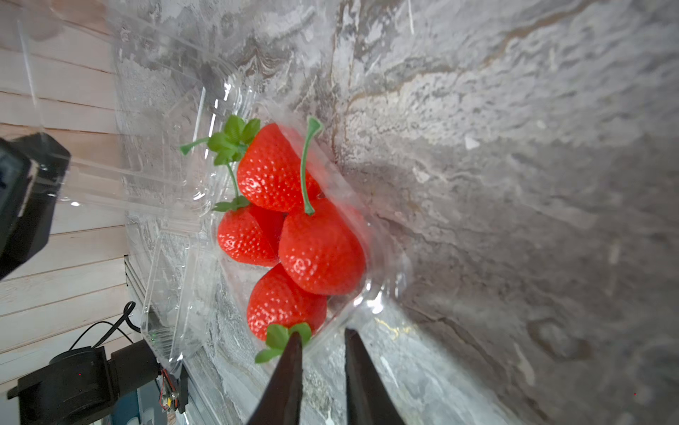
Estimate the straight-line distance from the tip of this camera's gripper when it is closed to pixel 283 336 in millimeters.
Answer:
20

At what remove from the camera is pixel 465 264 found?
88mm

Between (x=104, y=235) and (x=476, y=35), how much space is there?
0.748 meters

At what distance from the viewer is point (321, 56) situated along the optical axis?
12.2 cm

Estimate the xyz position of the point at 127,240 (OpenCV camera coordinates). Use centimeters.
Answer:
(-45.0, 6.5, 53.9)

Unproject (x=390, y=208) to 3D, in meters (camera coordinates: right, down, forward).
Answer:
(0.029, 0.000, 0.105)

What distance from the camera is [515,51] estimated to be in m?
0.073

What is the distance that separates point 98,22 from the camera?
0.472 m

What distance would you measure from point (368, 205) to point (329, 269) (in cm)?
3.4

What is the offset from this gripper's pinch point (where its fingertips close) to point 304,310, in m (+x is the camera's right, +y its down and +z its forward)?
(-0.010, -0.008, 0.013)

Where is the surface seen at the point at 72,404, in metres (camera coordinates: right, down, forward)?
(-0.300, 0.216, 0.281)

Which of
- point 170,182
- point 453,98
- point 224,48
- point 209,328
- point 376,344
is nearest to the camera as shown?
point 453,98

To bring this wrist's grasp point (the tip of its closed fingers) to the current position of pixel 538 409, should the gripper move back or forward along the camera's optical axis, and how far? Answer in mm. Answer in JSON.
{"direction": "back", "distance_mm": 17}

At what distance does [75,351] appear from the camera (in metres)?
0.316

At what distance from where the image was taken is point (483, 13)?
7.7cm

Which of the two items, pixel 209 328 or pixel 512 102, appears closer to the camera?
pixel 512 102

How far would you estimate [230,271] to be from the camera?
214 mm

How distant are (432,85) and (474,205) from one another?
44mm

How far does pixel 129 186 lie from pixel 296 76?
49.0 centimetres

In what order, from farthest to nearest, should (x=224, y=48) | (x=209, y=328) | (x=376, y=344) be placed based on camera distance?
(x=209, y=328) > (x=224, y=48) > (x=376, y=344)

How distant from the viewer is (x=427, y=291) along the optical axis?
0.322 feet

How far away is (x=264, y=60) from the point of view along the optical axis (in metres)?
0.152

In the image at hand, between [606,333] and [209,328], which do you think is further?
[209,328]

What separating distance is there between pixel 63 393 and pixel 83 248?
362mm

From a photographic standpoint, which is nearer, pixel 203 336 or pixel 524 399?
pixel 524 399

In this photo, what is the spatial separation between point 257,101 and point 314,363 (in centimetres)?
14.9

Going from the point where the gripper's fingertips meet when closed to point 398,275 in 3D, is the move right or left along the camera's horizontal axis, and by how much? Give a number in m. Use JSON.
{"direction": "right", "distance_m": 0.032}
